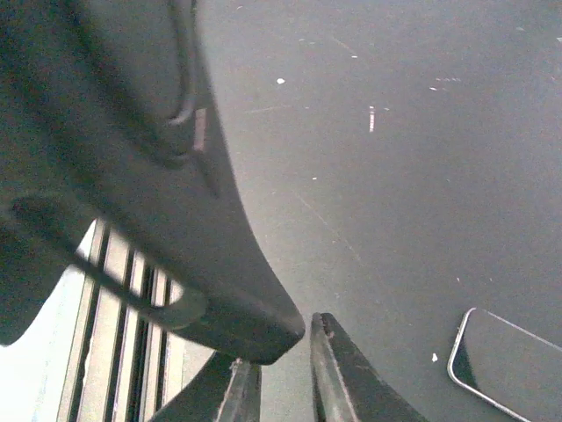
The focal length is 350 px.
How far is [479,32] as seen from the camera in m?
0.50

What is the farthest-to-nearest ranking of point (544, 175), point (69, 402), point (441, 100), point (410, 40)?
point (410, 40) > point (441, 100) > point (544, 175) > point (69, 402)

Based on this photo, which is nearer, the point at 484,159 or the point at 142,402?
the point at 142,402

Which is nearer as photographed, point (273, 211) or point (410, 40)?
point (273, 211)

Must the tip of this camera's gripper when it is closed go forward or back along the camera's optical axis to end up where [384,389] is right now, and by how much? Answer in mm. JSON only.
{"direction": "back", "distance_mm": 40}

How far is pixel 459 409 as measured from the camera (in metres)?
0.28

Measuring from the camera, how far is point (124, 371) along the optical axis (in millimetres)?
299

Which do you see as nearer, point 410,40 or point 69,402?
point 69,402

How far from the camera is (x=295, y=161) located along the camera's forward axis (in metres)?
0.40

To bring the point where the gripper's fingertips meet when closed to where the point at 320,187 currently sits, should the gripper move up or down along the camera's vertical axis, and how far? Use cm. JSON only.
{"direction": "up", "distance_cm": 6.0}

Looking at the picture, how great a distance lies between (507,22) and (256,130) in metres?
0.43

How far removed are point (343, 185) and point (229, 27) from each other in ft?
1.03

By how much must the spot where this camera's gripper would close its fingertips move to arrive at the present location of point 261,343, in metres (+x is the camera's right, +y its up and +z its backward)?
(-0.006, 0.005, 0.023)

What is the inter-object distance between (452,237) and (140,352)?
0.32 meters

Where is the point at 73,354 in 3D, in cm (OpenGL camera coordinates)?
(-18.3, -12.8, -30.5)

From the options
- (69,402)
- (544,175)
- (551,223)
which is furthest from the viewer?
(544,175)

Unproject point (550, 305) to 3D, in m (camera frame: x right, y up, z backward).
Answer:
(0.257, -0.088, -0.321)

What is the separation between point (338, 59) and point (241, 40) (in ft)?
0.48

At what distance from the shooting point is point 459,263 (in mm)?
340

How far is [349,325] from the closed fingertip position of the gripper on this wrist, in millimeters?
239

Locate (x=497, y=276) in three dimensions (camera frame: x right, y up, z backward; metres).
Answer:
(0.216, -0.063, -0.334)

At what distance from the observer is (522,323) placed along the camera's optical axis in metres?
0.31

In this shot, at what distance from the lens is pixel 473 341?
302 millimetres

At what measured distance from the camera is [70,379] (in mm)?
296

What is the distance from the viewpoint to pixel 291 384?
0.07m

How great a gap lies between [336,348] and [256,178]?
0.33 m

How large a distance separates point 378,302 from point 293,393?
27.7cm
